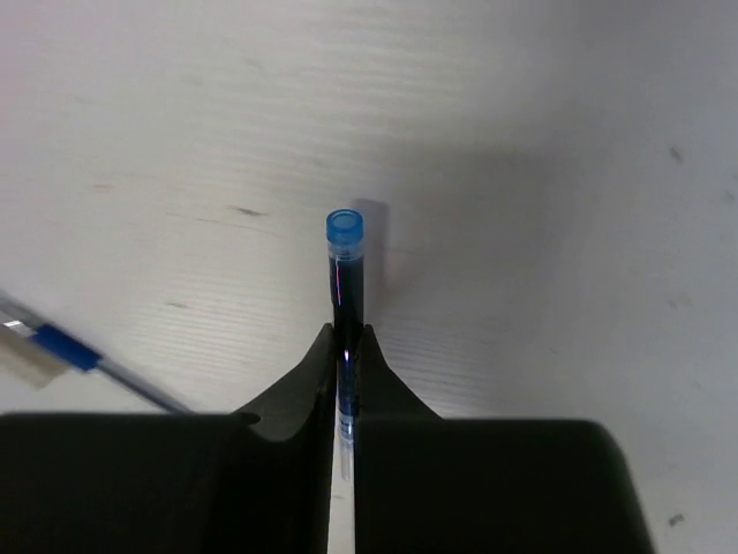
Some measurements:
does the point at (442,206) exceed 80 mm in distance from the camera

Yep

does the point at (635,383) exceed 60 mm in distance from the camera

Yep

does the point at (60,227) exceed 80 mm in distance from the camera

Yep

does the point at (80,271) exceed 300 mm in distance from the camera

Nope

does the point at (488,154) exceed 44 mm in distance from the camera

Yep

does the point at (233,125) exceed 63 mm in distance from the camera

Yep

